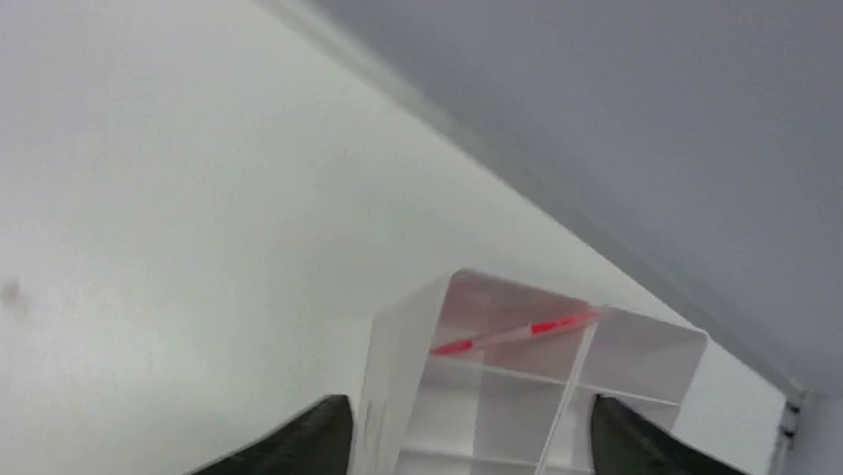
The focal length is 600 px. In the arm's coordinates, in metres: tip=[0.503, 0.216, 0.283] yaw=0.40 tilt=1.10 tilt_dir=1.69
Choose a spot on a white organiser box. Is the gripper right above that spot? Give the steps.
White organiser box: at (385, 404)
Where the gripper would land: (275, 421)
Error right in the picture: about 0.055 m
Error up in the picture: about 0.010 m
Picture right, in the arm's axes = (cos(yaw), sin(yaw)) = (cos(0.40), sin(0.40)) = (0.921, 0.389)
Picture up, in the arm's axes = (-sin(yaw), cos(yaw)) = (-0.389, 0.921)
Move = error right * picture right + error up * picture up = 0.055 * (0.921, 0.389) + 0.010 * (-0.389, 0.921) = (0.047, 0.031) m
Target = tip + move = (0.503, 0.216) + (0.047, 0.031) = (0.550, 0.247) m
Length of the move = sqrt(0.047^2 + 0.031^2) = 0.056 m
Lined up (within 0.02 m)? 0.056 >= 0.02, so no
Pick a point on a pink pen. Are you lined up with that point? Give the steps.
Pink pen: at (511, 333)
Where the gripper would land: (275, 421)
Error right in the picture: about 0.129 m
Error up in the picture: about 0.055 m
Picture right, in the arm's axes = (cos(yaw), sin(yaw)) = (cos(0.40), sin(0.40)) = (0.921, 0.389)
Picture up, in the arm's axes = (-sin(yaw), cos(yaw)) = (-0.389, 0.921)
Move = error right * picture right + error up * picture up = 0.129 * (0.921, 0.389) + 0.055 * (-0.389, 0.921) = (0.097, 0.101) m
Target = tip + move = (0.503, 0.216) + (0.097, 0.101) = (0.600, 0.317) m
Length of the move = sqrt(0.097^2 + 0.101^2) = 0.140 m
Lined up (within 0.02 m)? 0.140 >= 0.02, so no
